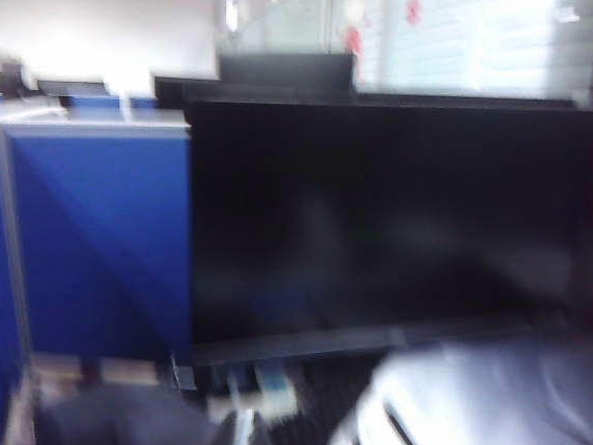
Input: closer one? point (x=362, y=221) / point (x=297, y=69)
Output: Point (x=362, y=221)
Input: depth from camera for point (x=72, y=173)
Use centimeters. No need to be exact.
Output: 68 cm
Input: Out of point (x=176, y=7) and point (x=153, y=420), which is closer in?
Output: Point (x=153, y=420)
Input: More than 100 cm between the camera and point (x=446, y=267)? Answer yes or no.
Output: No
